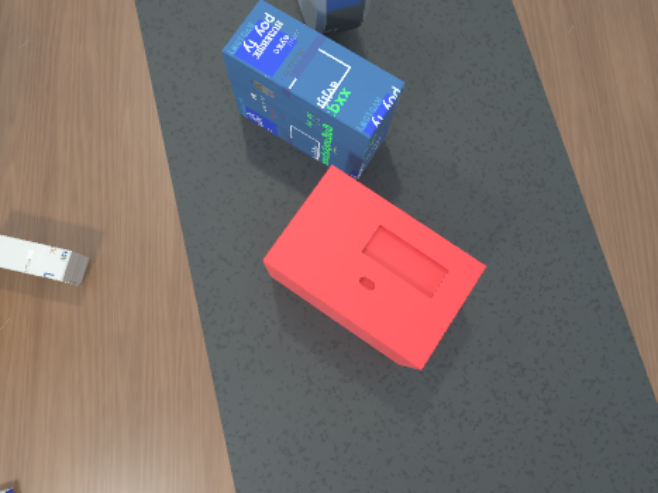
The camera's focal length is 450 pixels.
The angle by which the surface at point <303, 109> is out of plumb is 1°.
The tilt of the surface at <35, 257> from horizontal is 0°.
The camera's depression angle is 77°.
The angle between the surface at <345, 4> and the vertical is 12°.
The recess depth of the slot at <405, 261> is 4 millimetres.
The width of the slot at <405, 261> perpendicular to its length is 19 millimetres.
